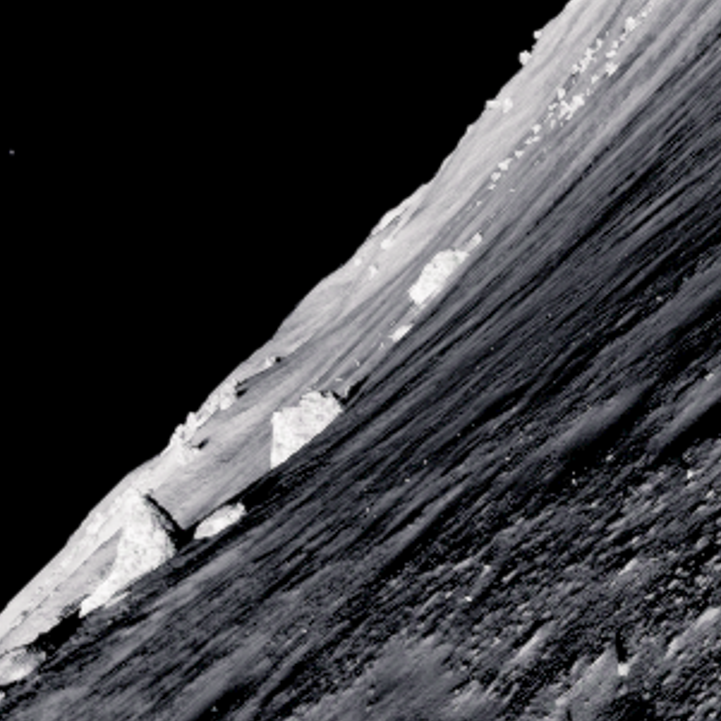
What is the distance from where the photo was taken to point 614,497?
12.7 feet

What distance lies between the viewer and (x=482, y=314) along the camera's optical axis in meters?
24.0

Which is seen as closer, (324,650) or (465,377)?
(324,650)

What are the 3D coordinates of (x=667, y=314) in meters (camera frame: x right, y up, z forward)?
(2.61, 0.38, 6.18)

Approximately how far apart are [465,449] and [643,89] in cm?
5690

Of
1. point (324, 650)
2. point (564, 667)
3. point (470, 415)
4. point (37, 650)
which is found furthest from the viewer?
point (37, 650)

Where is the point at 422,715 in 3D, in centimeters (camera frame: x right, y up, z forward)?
(31, -171, 354)

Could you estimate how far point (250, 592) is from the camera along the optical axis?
35.9 feet

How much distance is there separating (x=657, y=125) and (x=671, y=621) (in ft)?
115

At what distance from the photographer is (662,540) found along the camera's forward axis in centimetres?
308

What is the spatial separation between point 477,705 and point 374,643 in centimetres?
190

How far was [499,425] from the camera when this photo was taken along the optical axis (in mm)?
7736

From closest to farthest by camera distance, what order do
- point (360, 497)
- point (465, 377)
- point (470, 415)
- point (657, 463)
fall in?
point (657, 463) < point (470, 415) < point (360, 497) < point (465, 377)

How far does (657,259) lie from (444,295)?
174 ft

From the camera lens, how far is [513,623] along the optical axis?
11.7 ft

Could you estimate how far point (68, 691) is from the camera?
15421 mm

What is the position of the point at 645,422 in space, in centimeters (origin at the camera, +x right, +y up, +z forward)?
(175, -38, 443)

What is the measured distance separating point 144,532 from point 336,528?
525 inches

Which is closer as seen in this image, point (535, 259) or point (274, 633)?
point (274, 633)

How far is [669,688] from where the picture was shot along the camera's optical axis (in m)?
2.25

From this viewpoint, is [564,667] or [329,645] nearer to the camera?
[564,667]

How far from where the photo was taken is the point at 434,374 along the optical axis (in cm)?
1931

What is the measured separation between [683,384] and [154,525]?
784 inches
